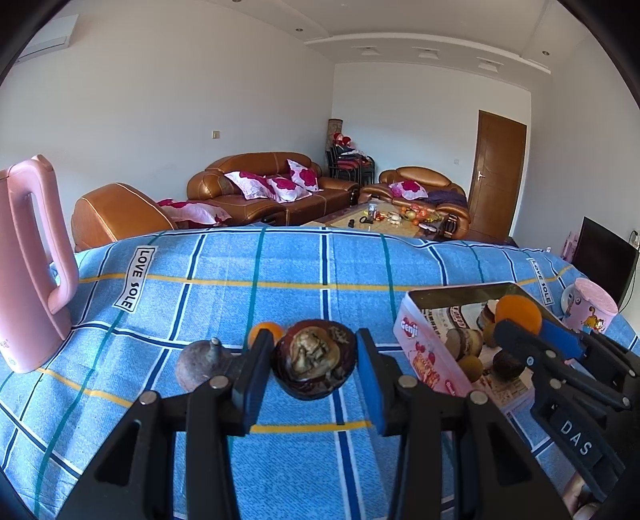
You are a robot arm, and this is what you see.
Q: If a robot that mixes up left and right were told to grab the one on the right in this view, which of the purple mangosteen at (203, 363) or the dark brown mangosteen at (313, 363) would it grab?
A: The purple mangosteen.
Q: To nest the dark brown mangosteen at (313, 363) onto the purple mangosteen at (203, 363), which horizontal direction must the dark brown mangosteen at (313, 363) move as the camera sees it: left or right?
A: Left.
